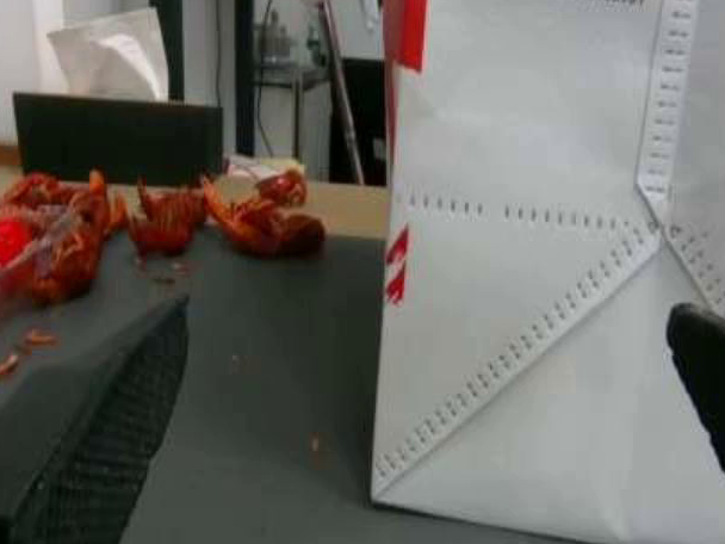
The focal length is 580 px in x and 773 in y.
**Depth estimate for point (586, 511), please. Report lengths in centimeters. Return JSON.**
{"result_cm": 21.1}

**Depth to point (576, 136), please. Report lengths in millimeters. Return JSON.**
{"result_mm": 193}

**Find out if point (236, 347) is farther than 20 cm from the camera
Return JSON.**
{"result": true}

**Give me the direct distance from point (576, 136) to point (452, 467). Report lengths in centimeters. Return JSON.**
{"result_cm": 10.1}

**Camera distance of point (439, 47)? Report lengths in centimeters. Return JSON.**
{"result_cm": 19.5}

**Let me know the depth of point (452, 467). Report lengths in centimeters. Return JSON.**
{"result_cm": 21.8}

